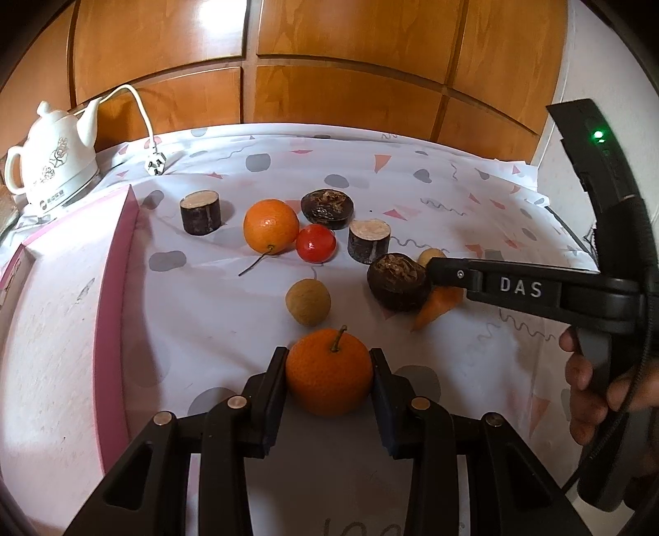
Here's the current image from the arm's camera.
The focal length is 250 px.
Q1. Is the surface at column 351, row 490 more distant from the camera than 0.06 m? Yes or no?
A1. Yes.

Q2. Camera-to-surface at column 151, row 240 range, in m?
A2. 0.174 m.

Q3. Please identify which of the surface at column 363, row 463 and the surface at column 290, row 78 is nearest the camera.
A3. The surface at column 363, row 463.

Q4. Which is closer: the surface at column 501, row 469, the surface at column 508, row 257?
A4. The surface at column 501, row 469.

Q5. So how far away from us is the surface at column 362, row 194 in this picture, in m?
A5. 0.274 m.

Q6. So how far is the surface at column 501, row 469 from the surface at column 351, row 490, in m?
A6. 0.069 m.

